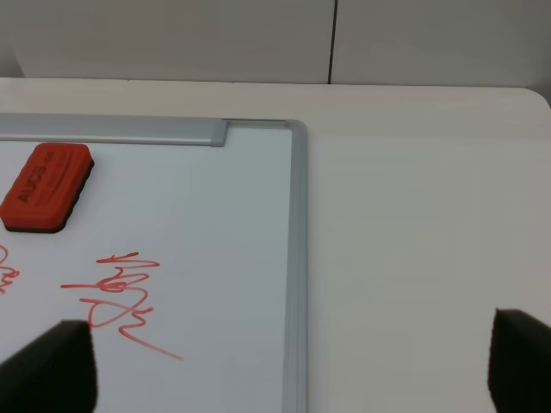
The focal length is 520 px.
Prompt: The spot at pixel [138, 279] and the spot at pixel [522, 121]: which is further from the camera?
Response: the spot at pixel [522, 121]

Prompt: Work out how far the spot at pixel [228, 261] is from the eraser seen at [45, 187].
Response: roughly 19.2 cm

Prompt: distance from the spot at pixel [522, 121] to the spot at pixel [412, 217]?
Response: roughly 21.2 cm

Prompt: Range to the eraser seen at [45, 187]?
Response: roughly 49.9 cm

Prompt: Which is closest to the camera between the spot at pixel [208, 226] and the spot at pixel [100, 18]?
Response: the spot at pixel [208, 226]

Prompt: quick check: the spot at pixel [448, 385] or the spot at pixel [412, 217] closer to cam?
Response: the spot at pixel [448, 385]

